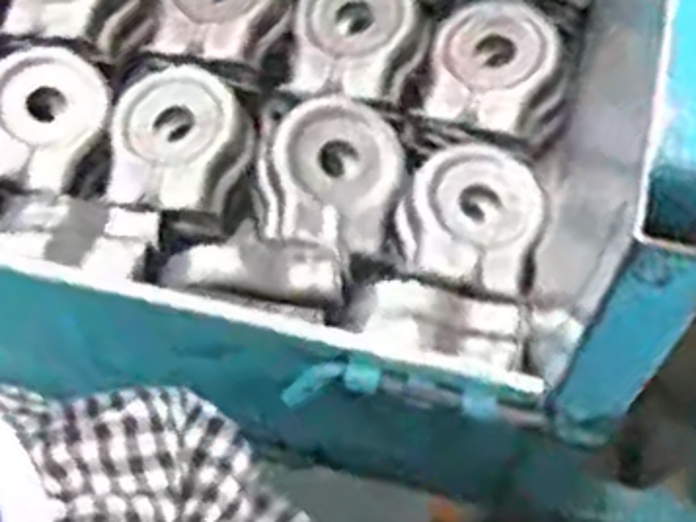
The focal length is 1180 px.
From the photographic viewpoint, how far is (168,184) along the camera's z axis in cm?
84.1

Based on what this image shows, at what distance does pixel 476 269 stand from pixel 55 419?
1.681 ft

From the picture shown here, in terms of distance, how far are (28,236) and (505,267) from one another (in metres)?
0.328

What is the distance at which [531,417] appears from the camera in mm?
650

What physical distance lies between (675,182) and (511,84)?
0.406 meters

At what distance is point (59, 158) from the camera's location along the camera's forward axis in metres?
0.870

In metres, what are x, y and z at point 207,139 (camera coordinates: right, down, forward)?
(-0.103, -0.089, 0.857)

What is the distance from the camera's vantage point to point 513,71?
888 millimetres

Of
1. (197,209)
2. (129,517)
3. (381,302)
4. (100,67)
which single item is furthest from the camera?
(100,67)

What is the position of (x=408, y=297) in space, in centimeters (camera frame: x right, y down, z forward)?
(4.0, 2.3, 77.7)

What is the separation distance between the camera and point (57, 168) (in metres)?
0.866

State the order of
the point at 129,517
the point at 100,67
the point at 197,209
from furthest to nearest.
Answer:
the point at 100,67 > the point at 197,209 > the point at 129,517

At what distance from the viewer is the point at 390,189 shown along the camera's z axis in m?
0.868

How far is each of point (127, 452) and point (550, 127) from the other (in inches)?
25.37

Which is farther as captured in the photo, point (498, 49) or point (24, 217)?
point (498, 49)

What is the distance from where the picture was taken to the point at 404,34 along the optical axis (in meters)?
0.895

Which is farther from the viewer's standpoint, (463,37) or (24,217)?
(463,37)

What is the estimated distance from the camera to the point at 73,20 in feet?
2.992

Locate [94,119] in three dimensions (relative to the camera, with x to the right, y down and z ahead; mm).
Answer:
(-196, -109, 899)

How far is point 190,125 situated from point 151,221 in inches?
3.39

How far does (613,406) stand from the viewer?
0.644 m

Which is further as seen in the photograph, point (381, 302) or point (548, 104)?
point (548, 104)

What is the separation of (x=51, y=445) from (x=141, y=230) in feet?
1.631
